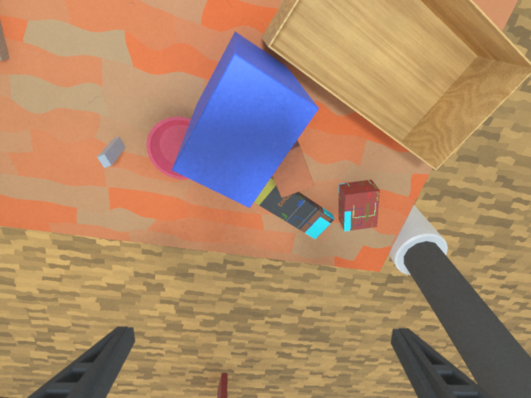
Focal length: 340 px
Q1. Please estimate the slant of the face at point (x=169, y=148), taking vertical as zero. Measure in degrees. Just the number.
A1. 90

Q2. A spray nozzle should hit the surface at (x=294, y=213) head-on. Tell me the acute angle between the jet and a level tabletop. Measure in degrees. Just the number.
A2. 90

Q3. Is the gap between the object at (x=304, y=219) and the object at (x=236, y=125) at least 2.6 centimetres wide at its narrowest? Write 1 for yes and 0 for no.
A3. 1

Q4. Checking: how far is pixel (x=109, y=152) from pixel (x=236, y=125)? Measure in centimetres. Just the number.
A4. 22.9

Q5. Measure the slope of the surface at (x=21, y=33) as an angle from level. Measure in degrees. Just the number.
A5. 0

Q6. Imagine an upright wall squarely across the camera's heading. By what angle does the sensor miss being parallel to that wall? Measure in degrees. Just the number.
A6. 59

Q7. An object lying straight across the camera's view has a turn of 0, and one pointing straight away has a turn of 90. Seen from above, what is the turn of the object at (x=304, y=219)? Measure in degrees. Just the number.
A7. 37

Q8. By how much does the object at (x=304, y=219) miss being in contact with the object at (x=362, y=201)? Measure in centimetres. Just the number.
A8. 1.0

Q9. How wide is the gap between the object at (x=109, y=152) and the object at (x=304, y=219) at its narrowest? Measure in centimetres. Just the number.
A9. 17.0

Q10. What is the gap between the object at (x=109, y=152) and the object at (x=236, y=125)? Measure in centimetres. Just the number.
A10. 11.1

